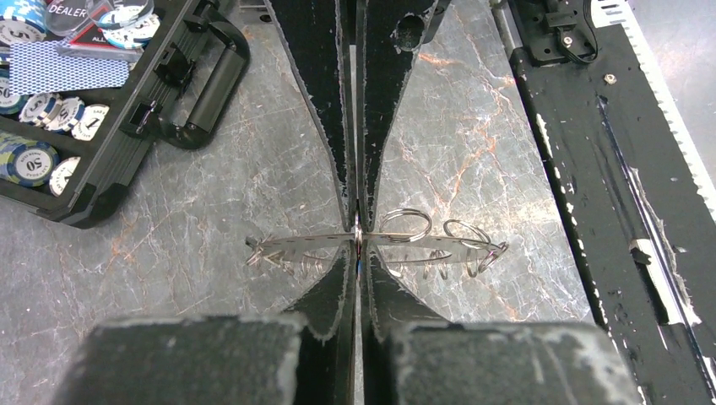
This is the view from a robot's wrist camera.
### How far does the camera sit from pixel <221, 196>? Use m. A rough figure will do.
0.34m

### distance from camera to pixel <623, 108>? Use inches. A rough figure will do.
13in

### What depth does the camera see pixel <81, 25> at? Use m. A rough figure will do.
0.34m

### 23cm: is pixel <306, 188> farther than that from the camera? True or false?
true

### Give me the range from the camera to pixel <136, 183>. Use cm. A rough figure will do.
35cm

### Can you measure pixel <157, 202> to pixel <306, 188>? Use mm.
144mm

